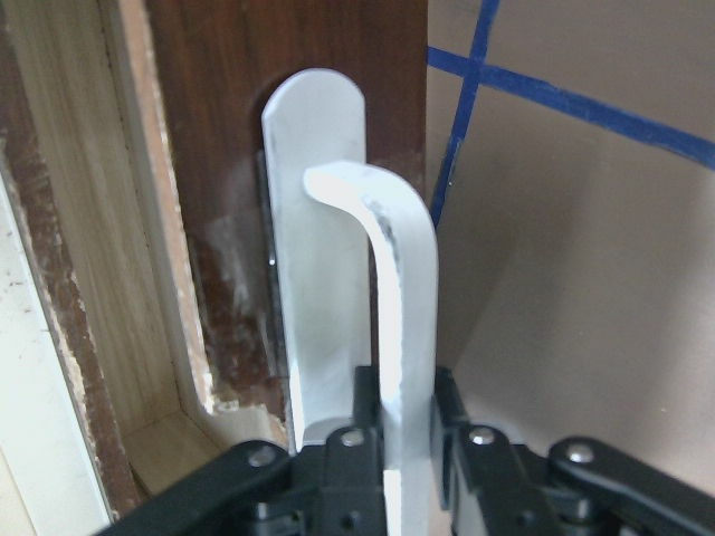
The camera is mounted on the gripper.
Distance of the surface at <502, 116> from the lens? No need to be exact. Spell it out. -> Twenty-six centimetres
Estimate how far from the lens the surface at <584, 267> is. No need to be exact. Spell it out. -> Twenty-five centimetres
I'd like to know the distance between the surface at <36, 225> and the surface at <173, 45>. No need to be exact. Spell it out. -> Eleven centimetres
